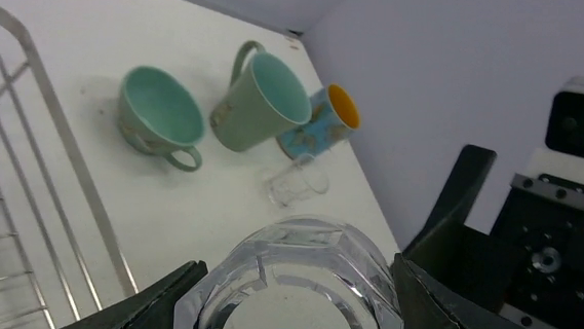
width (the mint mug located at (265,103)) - 4.9 inches
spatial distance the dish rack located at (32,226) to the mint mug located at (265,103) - 10.7 inches
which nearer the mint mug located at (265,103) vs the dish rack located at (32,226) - The dish rack
